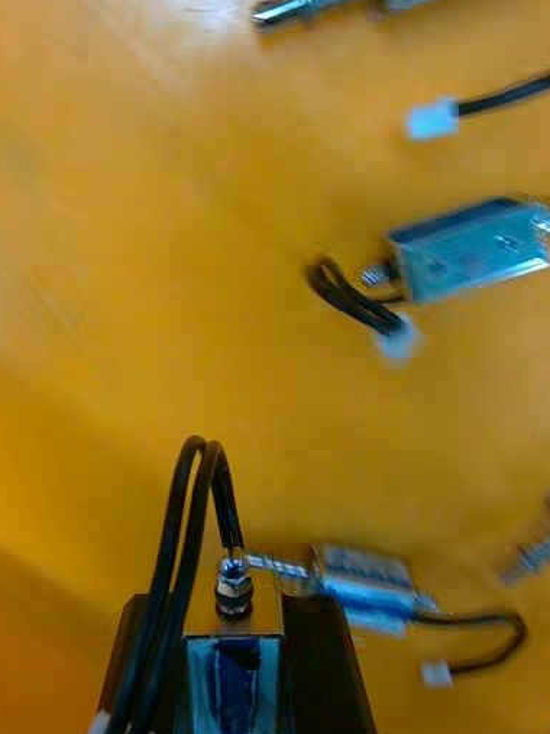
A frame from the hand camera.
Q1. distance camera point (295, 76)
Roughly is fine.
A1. 12 centimeters.

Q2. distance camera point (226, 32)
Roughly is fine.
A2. 11 centimeters.

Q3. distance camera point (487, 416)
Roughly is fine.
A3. 15 centimeters.

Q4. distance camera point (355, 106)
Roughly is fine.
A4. 12 centimeters.

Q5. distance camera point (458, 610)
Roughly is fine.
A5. 18 centimeters.

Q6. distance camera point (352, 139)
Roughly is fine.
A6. 12 centimeters.

